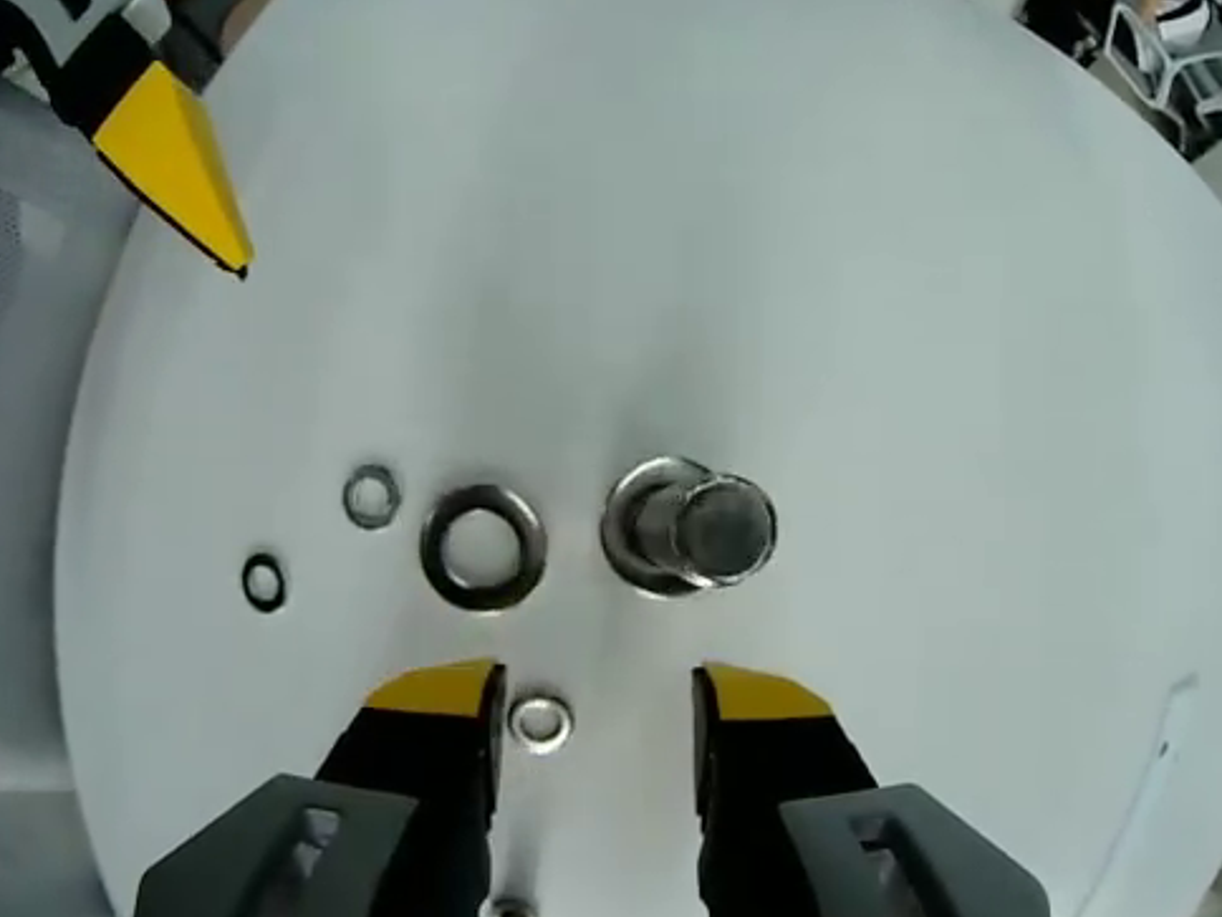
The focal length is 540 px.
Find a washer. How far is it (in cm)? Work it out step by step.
Position in the image: (486, 498)
Endpoints: (436, 502), (526, 592)
Size in pixels = √((526 - 436)² + (592 - 502)²) = 127 px
Real size ≈ 3.5 cm
Depth = focal length × real size / size in pixels = 540 × 3.5 / 127 = 14.9 cm
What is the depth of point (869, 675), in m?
0.134
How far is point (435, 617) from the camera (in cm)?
14.0
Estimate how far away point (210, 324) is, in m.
0.157
